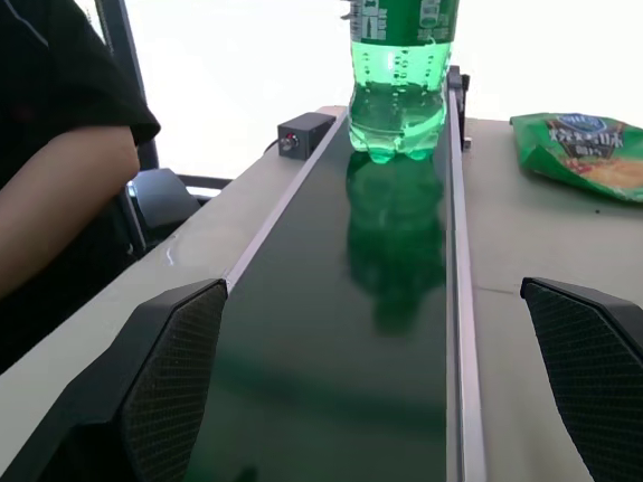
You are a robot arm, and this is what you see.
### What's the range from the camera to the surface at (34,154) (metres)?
0.435 meters

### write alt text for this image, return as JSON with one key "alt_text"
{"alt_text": "Gripper view of a green plastic bottle standing on a dark, glossy conveyor-like strip, with a green snack bag to the right and a person's arm at left"}

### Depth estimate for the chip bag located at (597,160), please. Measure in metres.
0.399 meters

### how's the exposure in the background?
The background is blown out to nearly pure white, while the foreground is exposed well enough to make out.

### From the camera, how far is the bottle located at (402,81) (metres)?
0.258 meters

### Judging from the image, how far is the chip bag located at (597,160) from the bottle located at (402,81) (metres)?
0.251 meters

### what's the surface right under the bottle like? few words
dark, glossy strip with pale metallic edges

